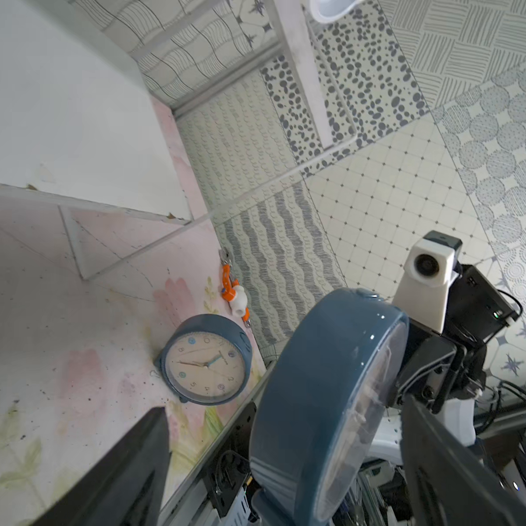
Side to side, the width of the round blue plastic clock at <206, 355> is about 13.3 centimetres.
